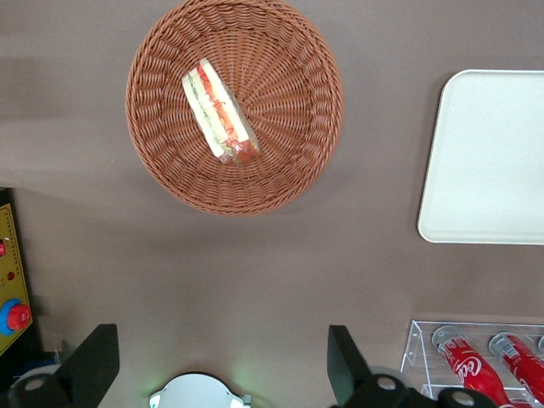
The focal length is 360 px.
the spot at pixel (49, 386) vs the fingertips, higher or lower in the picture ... lower
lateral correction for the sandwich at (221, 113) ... left by 2.5 cm
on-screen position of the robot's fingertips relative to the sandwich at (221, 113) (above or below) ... below
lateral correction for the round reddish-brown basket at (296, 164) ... right by 7.9 cm
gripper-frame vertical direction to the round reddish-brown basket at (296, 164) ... up
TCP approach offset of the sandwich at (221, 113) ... 29.9 cm
